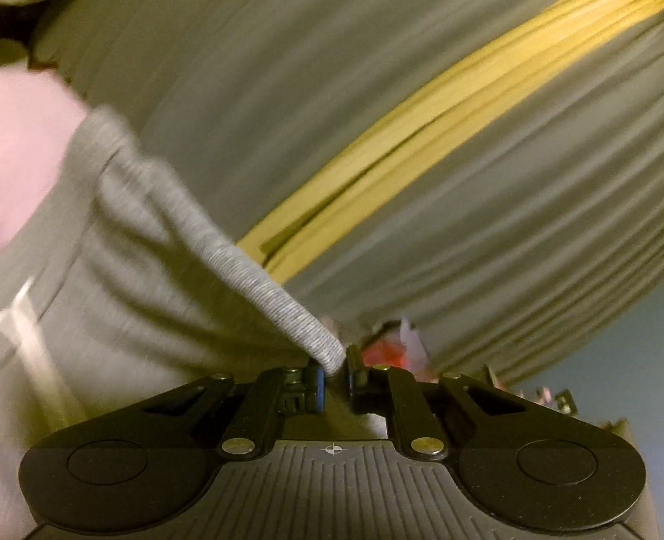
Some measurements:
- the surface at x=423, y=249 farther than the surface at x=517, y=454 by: 109.8 cm
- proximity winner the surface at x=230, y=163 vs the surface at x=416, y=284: the surface at x=230, y=163
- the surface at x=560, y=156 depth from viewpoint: 88.0 cm
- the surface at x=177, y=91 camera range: 82.5 cm
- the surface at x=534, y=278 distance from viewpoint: 120.5 cm
